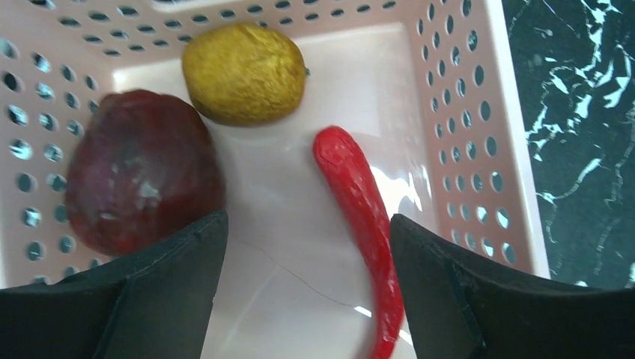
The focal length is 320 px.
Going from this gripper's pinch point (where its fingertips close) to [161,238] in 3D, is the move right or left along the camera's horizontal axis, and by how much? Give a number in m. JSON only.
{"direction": "left", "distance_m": 0.063}

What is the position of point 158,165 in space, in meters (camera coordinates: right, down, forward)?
(-0.066, -0.007, 0.138)

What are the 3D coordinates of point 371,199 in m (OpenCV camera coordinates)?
(0.032, 0.009, 0.174)

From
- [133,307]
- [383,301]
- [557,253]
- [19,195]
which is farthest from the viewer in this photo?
[557,253]

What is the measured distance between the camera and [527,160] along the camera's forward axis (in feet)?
0.388

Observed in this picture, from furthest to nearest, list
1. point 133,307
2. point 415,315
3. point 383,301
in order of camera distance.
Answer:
point 383,301, point 415,315, point 133,307

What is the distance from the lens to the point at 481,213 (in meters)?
0.148

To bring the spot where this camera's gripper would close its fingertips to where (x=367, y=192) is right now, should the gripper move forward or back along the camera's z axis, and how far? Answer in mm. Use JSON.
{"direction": "forward", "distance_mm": 24}

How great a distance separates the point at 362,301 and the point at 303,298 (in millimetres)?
36

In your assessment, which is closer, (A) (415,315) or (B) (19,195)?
(A) (415,315)

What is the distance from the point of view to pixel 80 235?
0.472 ft

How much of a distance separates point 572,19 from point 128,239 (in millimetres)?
280

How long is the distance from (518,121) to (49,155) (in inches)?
8.03

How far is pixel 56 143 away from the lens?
0.154 meters

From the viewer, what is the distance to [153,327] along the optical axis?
0.265 feet

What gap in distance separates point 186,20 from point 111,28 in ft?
0.121

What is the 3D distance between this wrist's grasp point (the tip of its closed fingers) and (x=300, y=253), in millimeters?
56

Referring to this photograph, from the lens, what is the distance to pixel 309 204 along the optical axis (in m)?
0.199

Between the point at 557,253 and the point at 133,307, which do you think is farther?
the point at 557,253

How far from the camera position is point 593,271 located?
0.197 meters

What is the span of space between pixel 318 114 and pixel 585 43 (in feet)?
0.566

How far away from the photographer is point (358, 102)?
199mm

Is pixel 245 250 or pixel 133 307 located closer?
pixel 133 307

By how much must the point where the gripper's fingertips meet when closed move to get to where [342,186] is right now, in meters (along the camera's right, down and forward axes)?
(0.019, -0.016, 0.025)

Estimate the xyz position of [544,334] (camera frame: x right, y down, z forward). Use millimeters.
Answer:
(39, 26, 54)

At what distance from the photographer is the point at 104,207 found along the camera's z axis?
0.134 m
